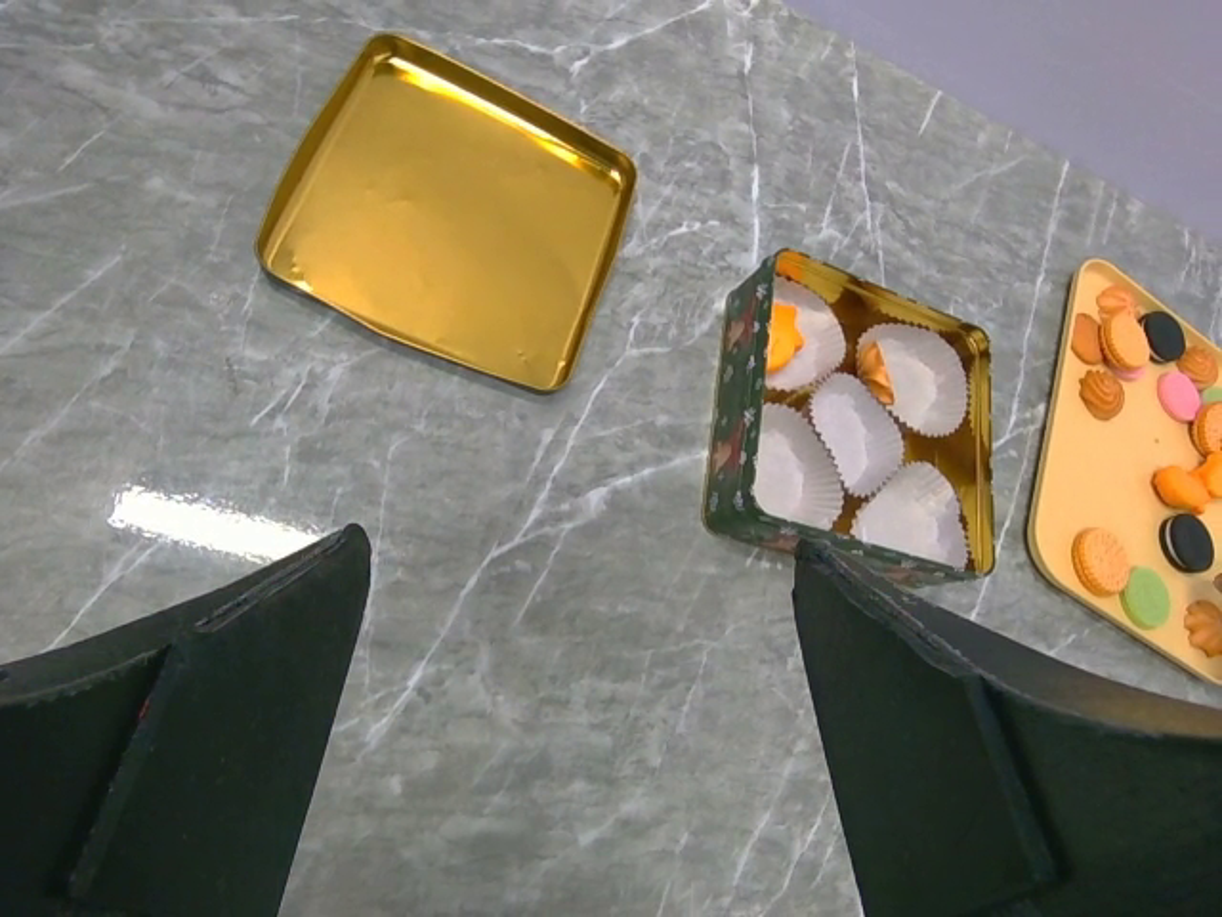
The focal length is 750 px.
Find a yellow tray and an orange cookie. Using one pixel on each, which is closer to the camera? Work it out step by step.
Yellow tray: pixel (443, 209), depth ≈ 42.6 cm
Orange cookie: pixel (1100, 562), depth ≈ 53.0 cm
Comparison: 42.6 < 53.0
Closer: yellow tray
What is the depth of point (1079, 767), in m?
0.059
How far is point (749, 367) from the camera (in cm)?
42.9
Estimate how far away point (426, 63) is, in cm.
44.2
